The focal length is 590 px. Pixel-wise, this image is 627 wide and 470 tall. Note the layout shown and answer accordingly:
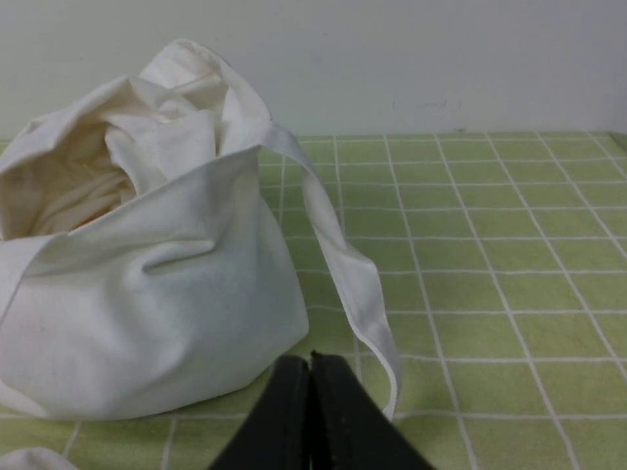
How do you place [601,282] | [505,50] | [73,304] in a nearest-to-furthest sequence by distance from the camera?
1. [73,304]
2. [601,282]
3. [505,50]

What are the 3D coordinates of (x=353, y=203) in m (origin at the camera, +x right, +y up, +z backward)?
(0.029, 0.023, -0.437)

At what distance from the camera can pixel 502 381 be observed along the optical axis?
0.308 metres

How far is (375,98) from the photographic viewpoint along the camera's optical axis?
0.517 meters

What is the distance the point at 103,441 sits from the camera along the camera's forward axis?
0.274 metres

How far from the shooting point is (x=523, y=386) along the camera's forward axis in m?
0.306

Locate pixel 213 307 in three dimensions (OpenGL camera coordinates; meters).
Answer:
(-0.044, -0.032, -0.257)

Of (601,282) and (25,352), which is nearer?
(25,352)

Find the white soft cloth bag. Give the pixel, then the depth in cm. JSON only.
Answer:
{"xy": [141, 294], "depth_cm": 23.9}

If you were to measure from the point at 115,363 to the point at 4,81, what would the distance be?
0.404 metres

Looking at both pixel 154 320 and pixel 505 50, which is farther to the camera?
pixel 505 50

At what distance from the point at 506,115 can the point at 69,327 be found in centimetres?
43.4

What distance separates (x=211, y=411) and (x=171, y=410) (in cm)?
2.0

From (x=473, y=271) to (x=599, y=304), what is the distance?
7.3cm

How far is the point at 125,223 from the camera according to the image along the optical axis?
0.224 meters

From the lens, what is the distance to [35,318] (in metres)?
0.233

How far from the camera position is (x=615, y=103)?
540 millimetres

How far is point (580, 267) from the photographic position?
39.0cm
